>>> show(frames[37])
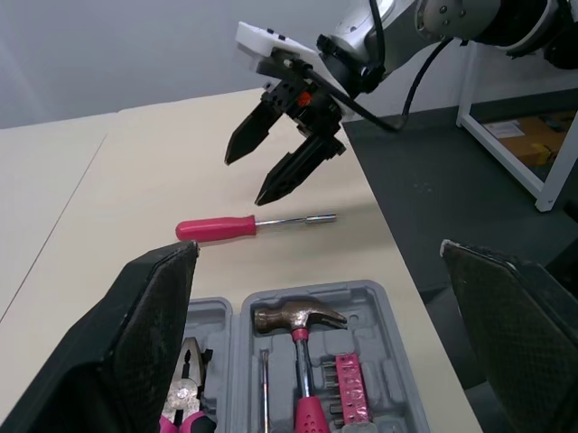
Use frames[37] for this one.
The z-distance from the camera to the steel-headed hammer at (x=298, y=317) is 28 cm.
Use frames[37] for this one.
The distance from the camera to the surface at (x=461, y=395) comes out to 24 cm.
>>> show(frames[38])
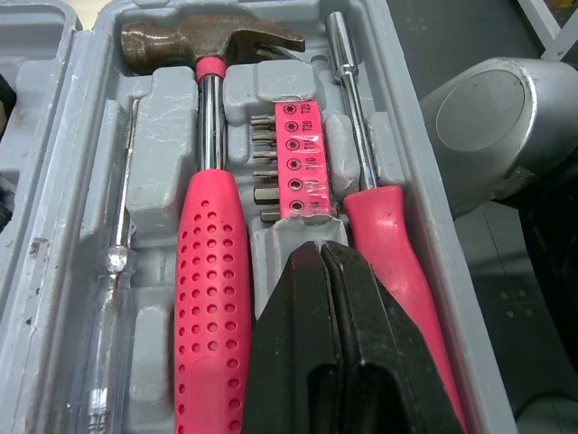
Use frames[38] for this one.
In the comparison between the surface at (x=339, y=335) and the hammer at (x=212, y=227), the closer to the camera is the surface at (x=339, y=335).
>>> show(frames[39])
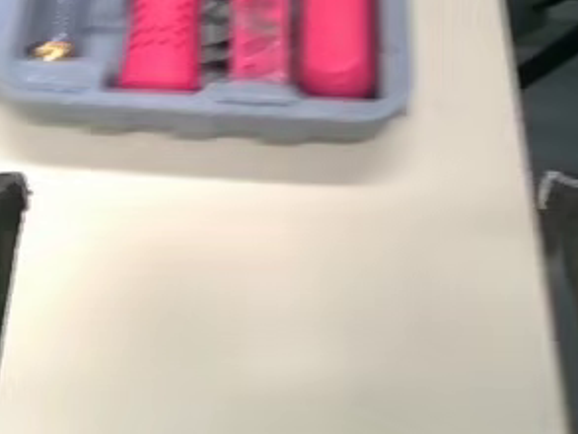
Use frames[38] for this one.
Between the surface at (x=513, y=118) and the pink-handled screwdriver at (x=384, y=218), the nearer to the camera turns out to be the pink-handled screwdriver at (x=384, y=218).
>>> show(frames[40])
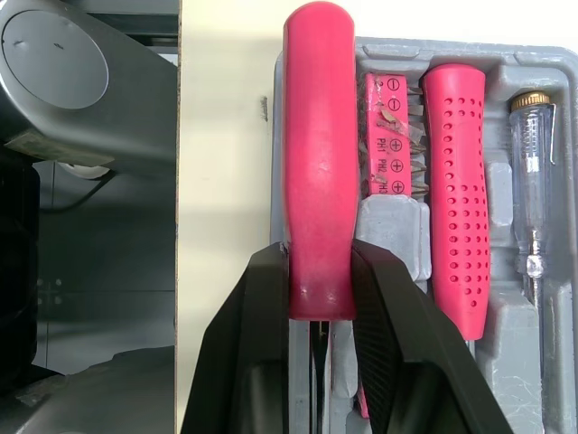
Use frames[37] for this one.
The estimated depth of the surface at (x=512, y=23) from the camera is 28 cm.
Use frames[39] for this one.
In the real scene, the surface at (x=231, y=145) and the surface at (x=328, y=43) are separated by 4 cm, point to point.
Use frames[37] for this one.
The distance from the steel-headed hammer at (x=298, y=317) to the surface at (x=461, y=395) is 13 cm.
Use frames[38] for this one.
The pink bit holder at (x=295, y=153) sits 12 cm from the camera.
